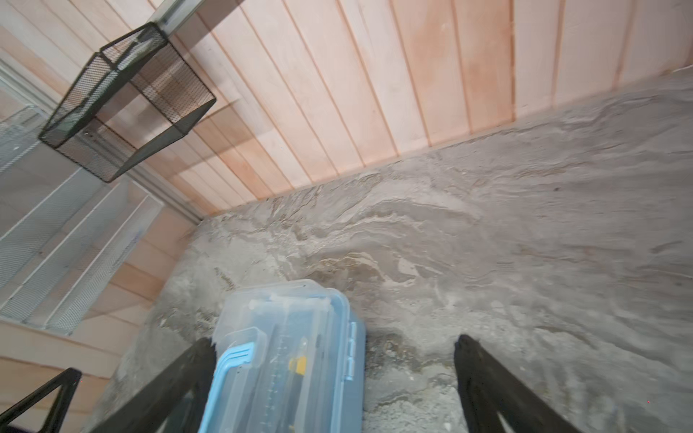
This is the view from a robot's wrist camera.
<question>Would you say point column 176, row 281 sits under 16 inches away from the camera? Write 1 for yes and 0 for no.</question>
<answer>0</answer>
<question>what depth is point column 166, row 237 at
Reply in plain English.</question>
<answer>Point column 166, row 237 sits 30.8 inches from the camera.</answer>
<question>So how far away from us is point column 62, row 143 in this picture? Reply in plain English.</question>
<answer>Relative to the camera, point column 62, row 143 sits at a depth of 19.3 inches.</answer>
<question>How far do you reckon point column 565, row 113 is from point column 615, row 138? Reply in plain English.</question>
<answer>A string stretched from point column 565, row 113 to point column 615, row 138 would measure 2.9 inches.</answer>
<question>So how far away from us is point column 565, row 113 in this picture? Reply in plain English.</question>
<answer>Seen from the camera, point column 565, row 113 lies at a depth of 13.9 inches.</answer>
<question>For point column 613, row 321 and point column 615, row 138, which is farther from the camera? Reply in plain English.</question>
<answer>Given point column 613, row 321 and point column 615, row 138, the farther one from the lens is point column 615, row 138.</answer>
